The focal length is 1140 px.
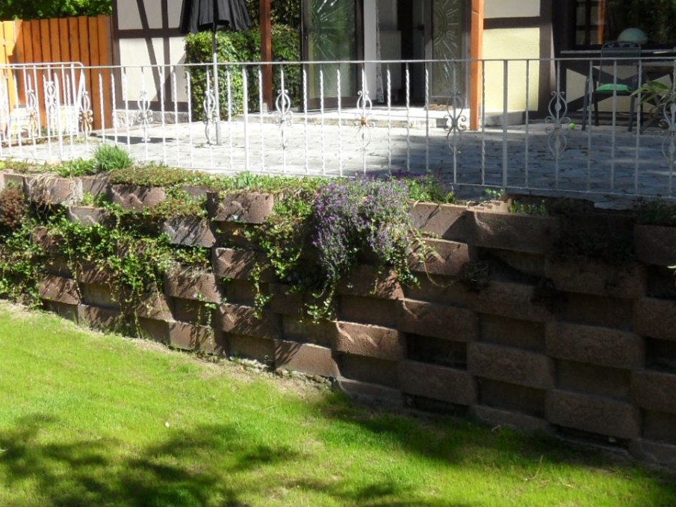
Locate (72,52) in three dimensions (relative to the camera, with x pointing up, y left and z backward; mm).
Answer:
(2805, 3702, -15843)

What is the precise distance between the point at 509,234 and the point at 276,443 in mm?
1552

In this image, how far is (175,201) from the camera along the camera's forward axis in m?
6.76

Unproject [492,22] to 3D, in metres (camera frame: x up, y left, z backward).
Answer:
(2.30, -1.54, -11.35)

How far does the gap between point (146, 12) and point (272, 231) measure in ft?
31.8

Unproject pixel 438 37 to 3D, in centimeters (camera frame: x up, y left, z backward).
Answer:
(233, -108, -1227)

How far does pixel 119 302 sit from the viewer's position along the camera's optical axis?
7.22 m

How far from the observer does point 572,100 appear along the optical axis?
437 inches

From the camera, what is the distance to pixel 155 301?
7.00 meters

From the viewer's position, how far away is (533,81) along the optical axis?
445 inches

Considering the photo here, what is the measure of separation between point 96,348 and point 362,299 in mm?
1941

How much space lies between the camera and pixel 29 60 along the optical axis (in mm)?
15681

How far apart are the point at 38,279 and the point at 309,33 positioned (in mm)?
6528

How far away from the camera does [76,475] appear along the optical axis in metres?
5.37

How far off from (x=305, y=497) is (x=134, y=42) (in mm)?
11347

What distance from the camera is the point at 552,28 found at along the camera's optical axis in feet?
36.1

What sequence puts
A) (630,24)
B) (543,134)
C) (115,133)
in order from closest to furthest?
(115,133) < (543,134) < (630,24)

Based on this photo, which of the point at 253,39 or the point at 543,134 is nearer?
the point at 543,134

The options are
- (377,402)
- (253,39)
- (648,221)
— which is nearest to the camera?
(648,221)

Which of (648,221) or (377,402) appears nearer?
(648,221)

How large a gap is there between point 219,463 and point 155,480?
33 centimetres

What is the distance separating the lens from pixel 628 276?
5085 mm

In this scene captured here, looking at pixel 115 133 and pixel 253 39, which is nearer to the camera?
pixel 115 133
